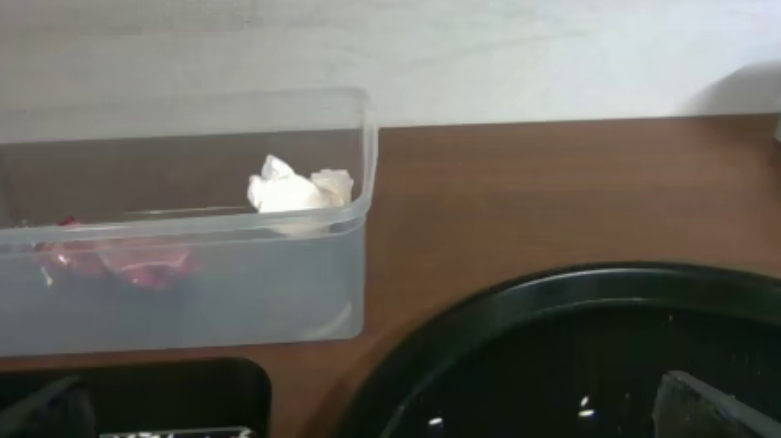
The z-distance from the camera to the round black tray near (x=495, y=430) is 28.4 centimeters.
Centering the claw on the round black tray near (x=495, y=430) means moving it 5.9 centimeters right and 15.4 centimeters down.
